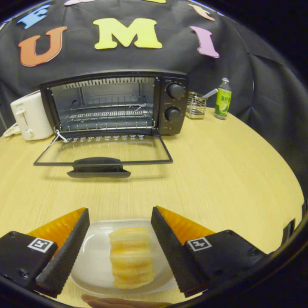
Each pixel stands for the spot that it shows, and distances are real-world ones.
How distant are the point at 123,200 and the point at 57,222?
0.355ft

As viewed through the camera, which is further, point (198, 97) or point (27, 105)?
point (198, 97)

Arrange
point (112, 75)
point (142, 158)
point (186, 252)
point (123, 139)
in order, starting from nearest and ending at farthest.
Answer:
point (186, 252), point (112, 75), point (142, 158), point (123, 139)

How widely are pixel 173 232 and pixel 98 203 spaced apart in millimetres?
126

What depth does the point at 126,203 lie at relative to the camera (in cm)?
18.1

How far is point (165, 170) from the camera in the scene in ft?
0.80

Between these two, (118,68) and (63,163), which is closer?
(63,163)

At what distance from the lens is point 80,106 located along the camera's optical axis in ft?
1.25

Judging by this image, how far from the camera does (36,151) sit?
258 millimetres

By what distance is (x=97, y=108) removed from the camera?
0.41m

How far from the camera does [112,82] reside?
21.1 centimetres

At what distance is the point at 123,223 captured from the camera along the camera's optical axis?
0.481ft

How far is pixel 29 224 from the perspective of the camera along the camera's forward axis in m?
0.12

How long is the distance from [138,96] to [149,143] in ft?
0.76

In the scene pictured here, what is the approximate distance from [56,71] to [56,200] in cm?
66.2

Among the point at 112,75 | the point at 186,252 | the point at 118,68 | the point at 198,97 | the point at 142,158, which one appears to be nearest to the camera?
the point at 186,252

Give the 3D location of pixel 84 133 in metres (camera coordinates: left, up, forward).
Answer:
(0.154, 0.056, 0.283)

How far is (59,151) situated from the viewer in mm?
262

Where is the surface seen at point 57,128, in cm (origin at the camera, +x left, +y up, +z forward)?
(21.1, 7.1, 25.6)

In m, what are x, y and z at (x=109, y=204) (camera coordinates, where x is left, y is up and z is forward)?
(0.059, -0.081, 0.176)

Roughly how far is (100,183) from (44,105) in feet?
0.71

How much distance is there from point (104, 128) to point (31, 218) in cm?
25.1

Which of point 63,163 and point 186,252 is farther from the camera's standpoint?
point 63,163
